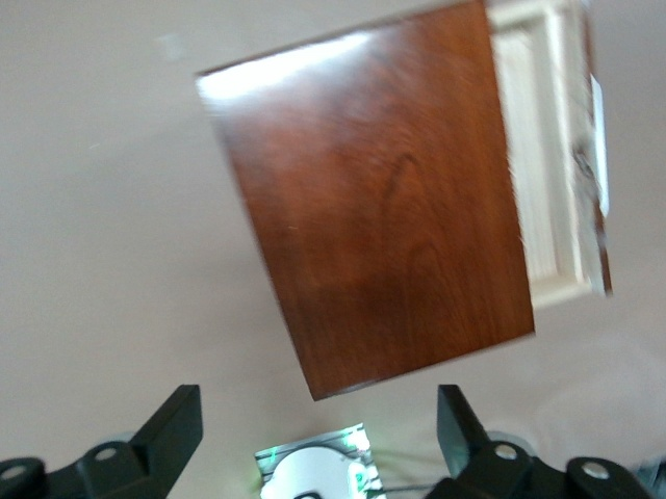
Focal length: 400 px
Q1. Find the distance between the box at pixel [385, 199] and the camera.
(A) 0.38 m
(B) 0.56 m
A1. A

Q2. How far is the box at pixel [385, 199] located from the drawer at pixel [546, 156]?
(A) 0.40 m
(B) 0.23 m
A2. B

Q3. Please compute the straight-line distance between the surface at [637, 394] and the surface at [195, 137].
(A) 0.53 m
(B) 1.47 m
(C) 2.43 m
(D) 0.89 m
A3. D

